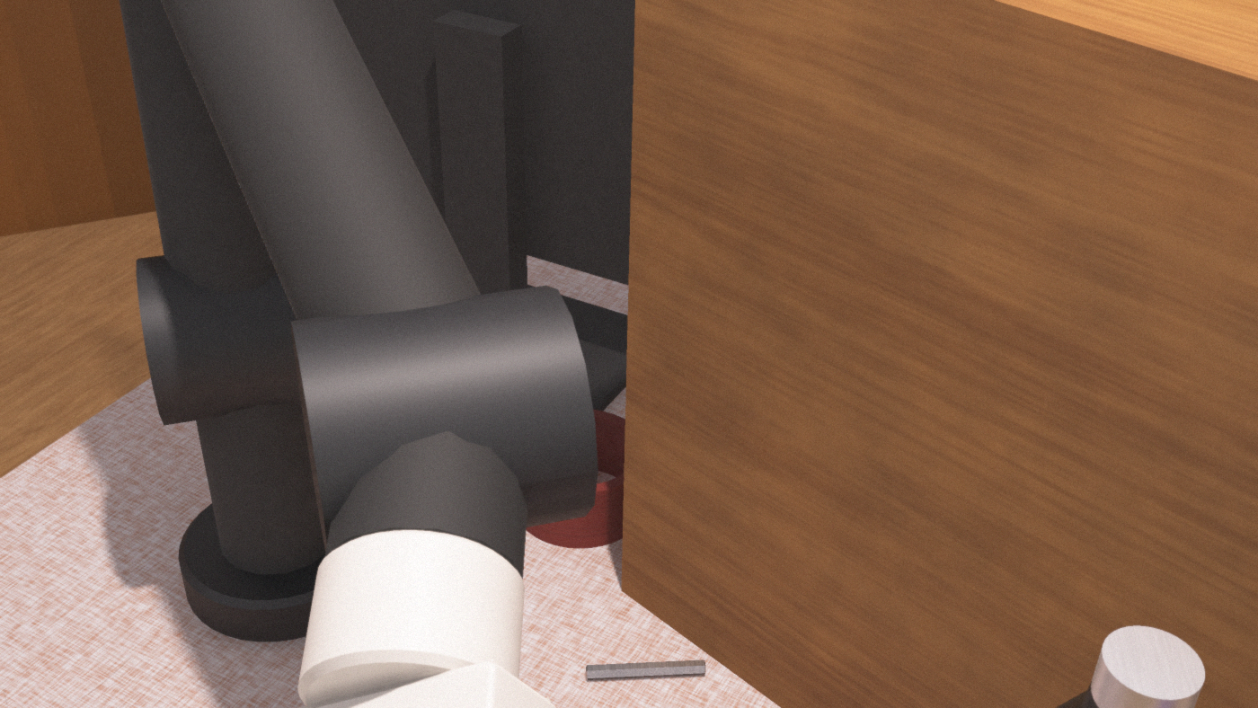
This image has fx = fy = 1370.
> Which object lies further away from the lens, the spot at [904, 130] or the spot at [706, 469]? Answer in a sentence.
The spot at [706, 469] is deeper.
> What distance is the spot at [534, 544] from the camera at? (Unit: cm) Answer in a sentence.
The camera is 91.1 centimetres from the spot at [534, 544].
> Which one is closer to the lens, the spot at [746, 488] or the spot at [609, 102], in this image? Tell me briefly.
Closer: the spot at [746, 488]
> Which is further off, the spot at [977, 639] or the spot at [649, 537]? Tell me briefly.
The spot at [649, 537], I'd say.
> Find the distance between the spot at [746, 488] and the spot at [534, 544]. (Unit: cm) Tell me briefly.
21.8 centimetres
